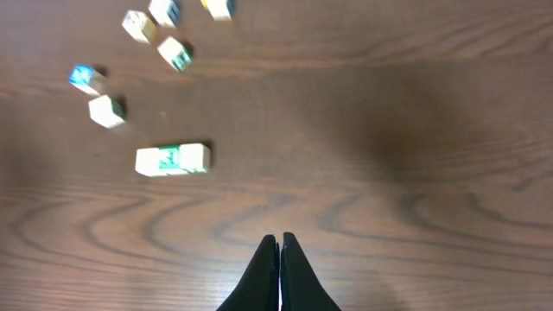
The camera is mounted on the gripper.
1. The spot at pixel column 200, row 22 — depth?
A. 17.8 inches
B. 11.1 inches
A.
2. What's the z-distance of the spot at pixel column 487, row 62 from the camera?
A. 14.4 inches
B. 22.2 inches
A.
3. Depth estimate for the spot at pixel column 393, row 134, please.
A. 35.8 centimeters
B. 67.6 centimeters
A.
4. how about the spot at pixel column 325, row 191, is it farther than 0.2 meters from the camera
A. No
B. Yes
B.
